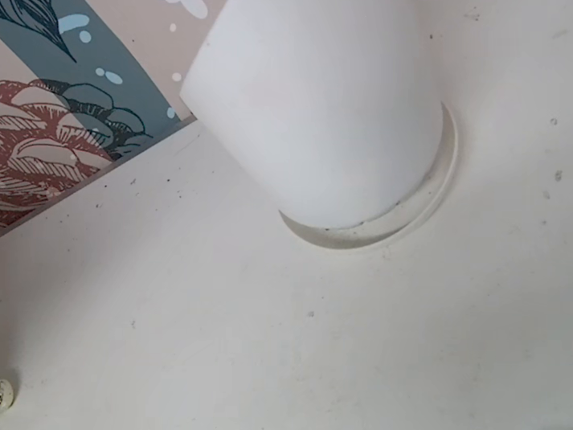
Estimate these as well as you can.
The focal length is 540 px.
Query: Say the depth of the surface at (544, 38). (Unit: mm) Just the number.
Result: 341
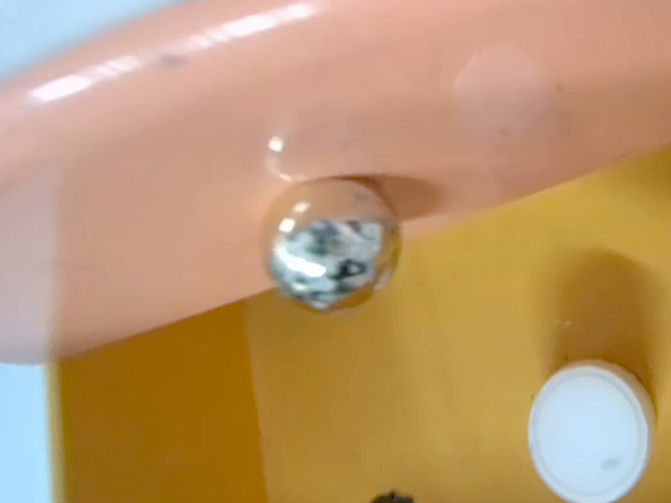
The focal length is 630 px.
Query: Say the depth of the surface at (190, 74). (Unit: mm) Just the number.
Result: 77
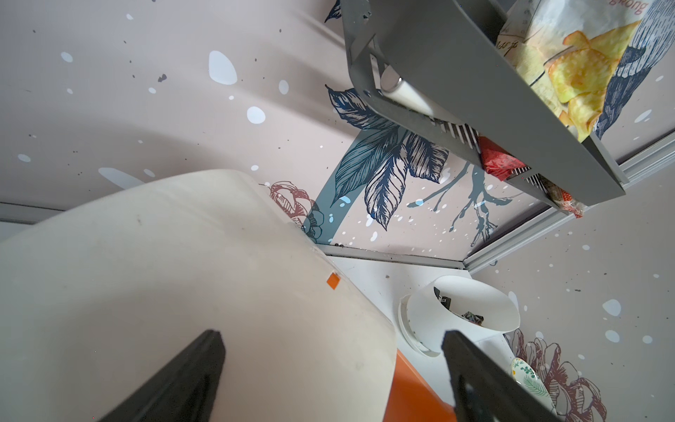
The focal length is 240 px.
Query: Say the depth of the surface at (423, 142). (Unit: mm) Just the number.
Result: 424
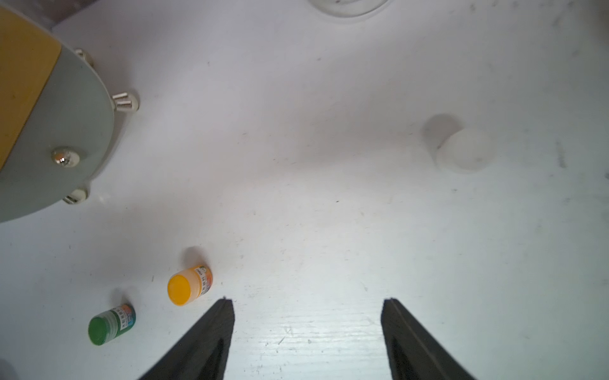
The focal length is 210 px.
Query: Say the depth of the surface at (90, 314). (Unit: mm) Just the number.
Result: 310
